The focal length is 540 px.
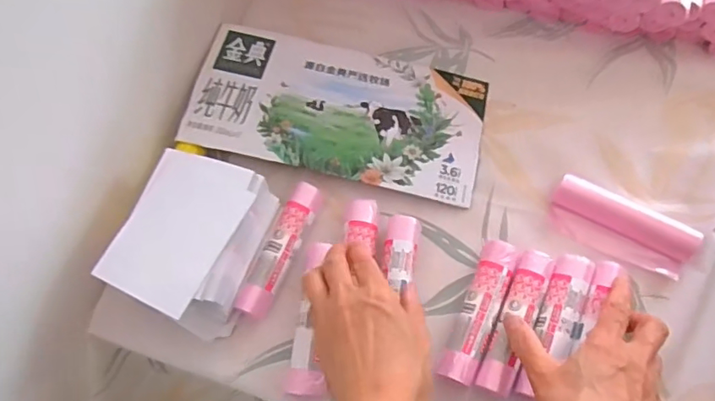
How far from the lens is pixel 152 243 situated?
40.9 centimetres

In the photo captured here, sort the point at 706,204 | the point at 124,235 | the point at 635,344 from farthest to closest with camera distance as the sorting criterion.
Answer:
the point at 706,204
the point at 124,235
the point at 635,344

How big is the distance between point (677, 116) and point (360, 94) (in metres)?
0.30

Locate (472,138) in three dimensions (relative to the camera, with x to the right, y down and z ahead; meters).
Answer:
(0.107, -0.057, 0.502)

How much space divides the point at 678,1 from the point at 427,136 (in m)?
0.24

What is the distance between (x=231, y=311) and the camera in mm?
438

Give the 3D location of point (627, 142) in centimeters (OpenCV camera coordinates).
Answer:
(25.3, -5.5, 49.8)

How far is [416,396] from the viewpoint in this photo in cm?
32.6

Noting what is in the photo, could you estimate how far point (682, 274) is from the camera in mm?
437

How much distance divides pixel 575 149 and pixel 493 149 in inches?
3.06

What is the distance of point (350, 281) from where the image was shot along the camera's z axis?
0.38 m

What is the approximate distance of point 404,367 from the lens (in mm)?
335

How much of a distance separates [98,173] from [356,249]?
8.32 inches

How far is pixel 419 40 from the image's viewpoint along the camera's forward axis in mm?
551

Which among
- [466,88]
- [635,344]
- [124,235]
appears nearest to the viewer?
[635,344]

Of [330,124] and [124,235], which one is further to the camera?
[330,124]

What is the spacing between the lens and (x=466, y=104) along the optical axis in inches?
20.29

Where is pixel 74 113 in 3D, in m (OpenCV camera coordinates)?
(-0.210, -0.065, 0.412)

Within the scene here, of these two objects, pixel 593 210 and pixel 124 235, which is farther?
pixel 593 210

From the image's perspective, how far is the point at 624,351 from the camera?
0.36 metres

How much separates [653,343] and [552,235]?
123 mm

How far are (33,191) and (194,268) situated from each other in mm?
121

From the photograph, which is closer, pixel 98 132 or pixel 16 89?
pixel 16 89
